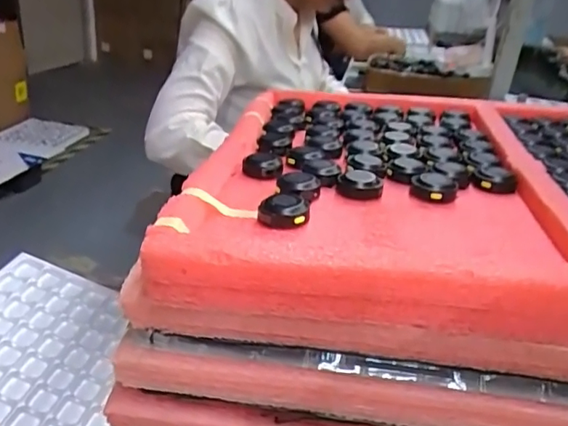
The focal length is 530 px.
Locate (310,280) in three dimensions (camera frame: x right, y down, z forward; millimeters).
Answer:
(12, 31, 246)

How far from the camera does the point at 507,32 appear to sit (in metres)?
0.983

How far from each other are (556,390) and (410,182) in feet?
0.513

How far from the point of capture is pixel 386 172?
387 mm

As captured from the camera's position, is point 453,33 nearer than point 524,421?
No

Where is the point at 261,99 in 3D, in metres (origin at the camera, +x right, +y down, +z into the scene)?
(-0.024, -0.119, 0.553)

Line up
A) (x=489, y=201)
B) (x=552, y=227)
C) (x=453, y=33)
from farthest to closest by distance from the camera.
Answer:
(x=453, y=33)
(x=489, y=201)
(x=552, y=227)

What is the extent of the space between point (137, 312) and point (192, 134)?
52.5 cm

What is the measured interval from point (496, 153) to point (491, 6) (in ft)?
2.971

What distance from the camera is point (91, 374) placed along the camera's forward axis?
82.5cm

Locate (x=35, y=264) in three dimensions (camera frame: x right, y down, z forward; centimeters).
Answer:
(-46.2, 9.5, 98.4)

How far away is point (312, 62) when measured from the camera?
116.6 centimetres

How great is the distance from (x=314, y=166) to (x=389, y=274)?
0.490ft

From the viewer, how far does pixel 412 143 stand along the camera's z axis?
1.408 feet

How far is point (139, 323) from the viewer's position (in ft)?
0.931

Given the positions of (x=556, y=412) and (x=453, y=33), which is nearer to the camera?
(x=556, y=412)

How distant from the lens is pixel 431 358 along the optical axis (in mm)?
263

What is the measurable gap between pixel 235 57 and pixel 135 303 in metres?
0.666

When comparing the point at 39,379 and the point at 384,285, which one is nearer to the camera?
the point at 384,285

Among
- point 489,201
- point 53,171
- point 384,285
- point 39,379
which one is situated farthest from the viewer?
point 53,171

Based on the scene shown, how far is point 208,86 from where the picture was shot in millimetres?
802

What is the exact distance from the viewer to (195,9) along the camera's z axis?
83.0 centimetres
